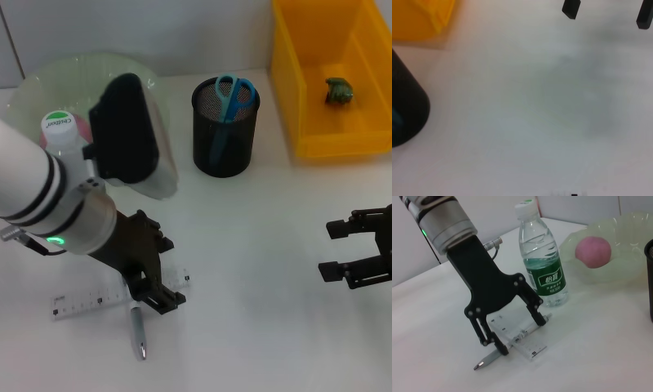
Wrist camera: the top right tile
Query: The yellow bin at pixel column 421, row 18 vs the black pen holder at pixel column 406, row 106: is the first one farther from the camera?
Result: Yes
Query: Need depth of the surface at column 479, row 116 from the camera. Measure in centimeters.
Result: 26.5 centimeters
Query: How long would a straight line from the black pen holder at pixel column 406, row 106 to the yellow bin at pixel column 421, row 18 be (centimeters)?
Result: 10.2 centimeters
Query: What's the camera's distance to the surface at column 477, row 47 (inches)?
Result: 12.2 inches
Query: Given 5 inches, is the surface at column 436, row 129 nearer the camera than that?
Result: No
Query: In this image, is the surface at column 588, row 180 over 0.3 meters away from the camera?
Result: No
